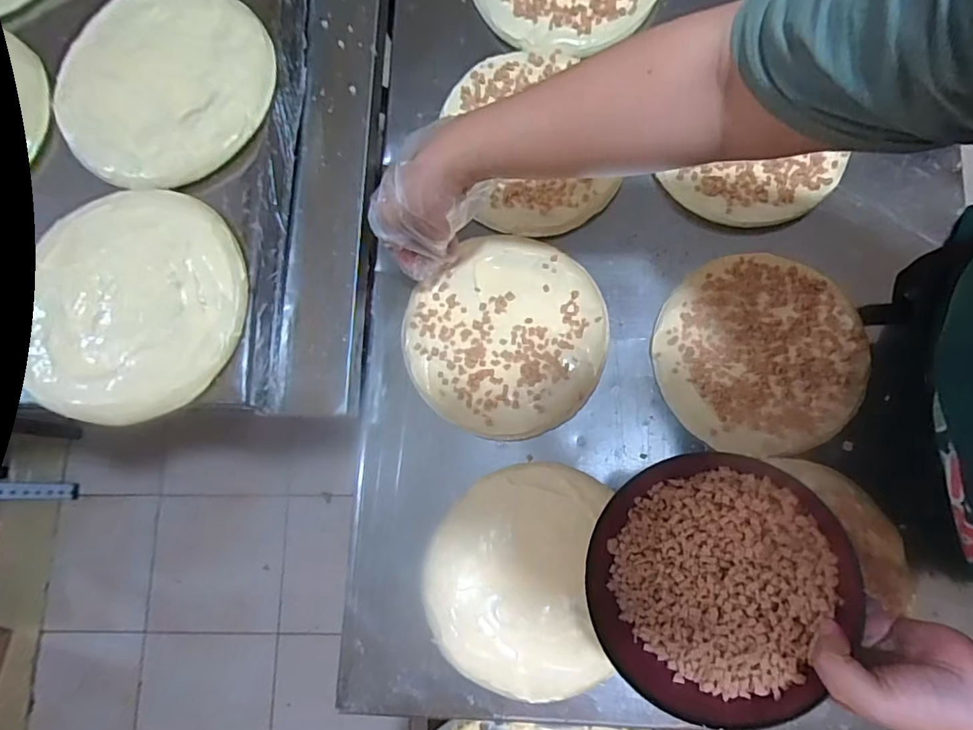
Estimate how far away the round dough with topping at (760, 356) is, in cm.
51.1
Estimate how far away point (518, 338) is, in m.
0.51
